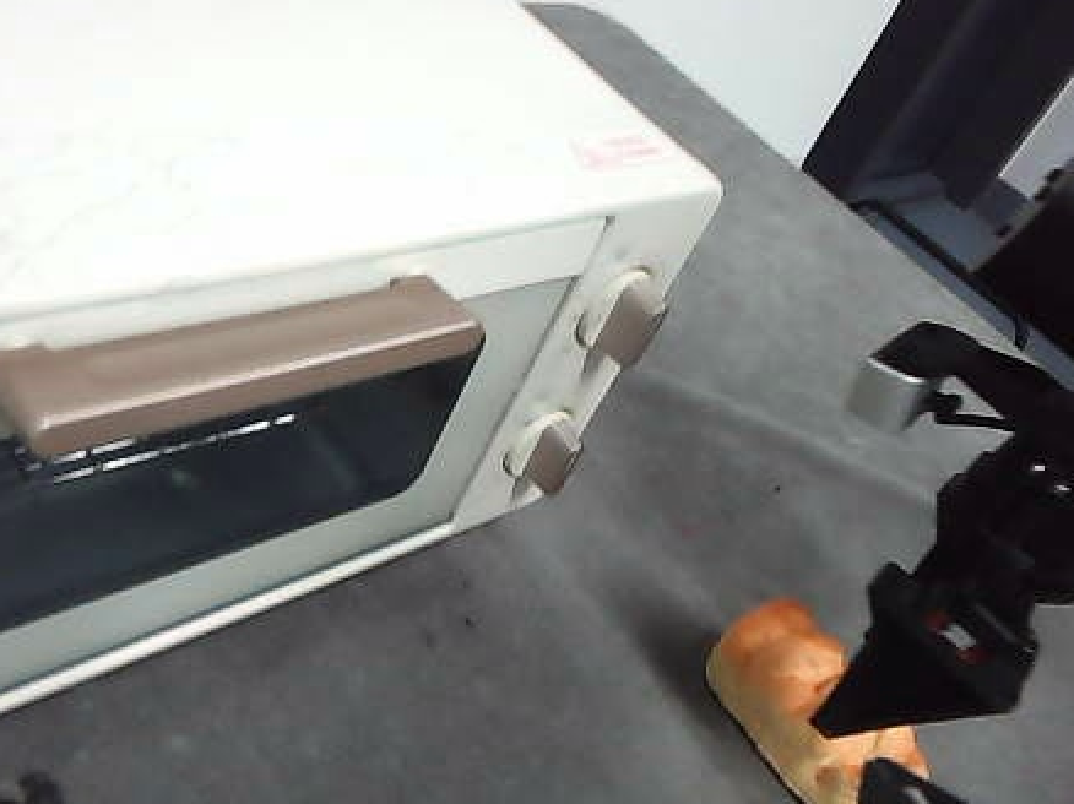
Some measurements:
If the camera may only move in a straight line, which of the knob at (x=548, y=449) or the handle is the longer trip to bump?
a) the knob b) the handle
a
Trimming a strip off just one side edge, which side, left or right, would you crop to cut out the handle but keep the knob?
a) right b) left
b
To bring the camera into contact with one of the knob or the handle, which needs more travel?
a) the knob b) the handle
a
Pick the item nearer the photo's left edge: the knob or the handle?
a) the knob b) the handle
b
